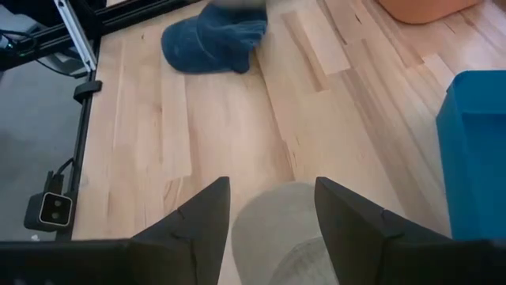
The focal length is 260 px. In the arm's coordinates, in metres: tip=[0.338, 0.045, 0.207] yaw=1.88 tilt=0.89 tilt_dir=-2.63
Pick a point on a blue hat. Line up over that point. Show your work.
Blue hat: at (209, 42)
Spot straight below the gripper: (303, 245)
Error right in the image ≈ -0.123 m
Error up in the image ≈ 0.322 m
Image right, in the arm's axes = (cos(yaw), sin(yaw)) = (cos(1.88), sin(1.88)) = (-0.304, 0.953)
Image up, in the arm's axes = (-sin(yaw), cos(yaw)) = (-0.953, -0.304)
Move = error right * image right + error up * image up = -0.123 * (-0.304, 0.953) + 0.322 * (-0.953, -0.304) = (-0.269, -0.215) m
Goal = tip + move = (0.338, 0.045) + (-0.269, -0.215) = (0.069, -0.170) m
Length of the move = sqrt((-0.269)^2 + (-0.215)^2) = 0.344 m
Lined up already (within 0.02 m)? 0.344 >= 0.02, so no
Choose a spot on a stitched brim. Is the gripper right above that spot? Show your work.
Stitched brim: at (186, 55)
Spot straight below the gripper: (303, 245)
Error right in the image ≈ -0.171 m
Error up in the image ≈ 0.319 m
Image right, in the arm's axes = (cos(yaw), sin(yaw)) = (cos(1.88), sin(1.88)) = (-0.304, 0.953)
Image up, in the arm's axes = (-sin(yaw), cos(yaw)) = (-0.953, -0.304)
Move = error right * image right + error up * image up = -0.171 * (-0.304, 0.953) + 0.319 * (-0.953, -0.304) = (-0.252, -0.260) m
Goal = tip + move = (0.338, 0.045) + (-0.252, -0.260) = (0.086, -0.215) m
Length of the move = sqrt((-0.252)^2 + (-0.260)^2) = 0.362 m
Lined up (within 0.02 m)? 0.362 >= 0.02, so no
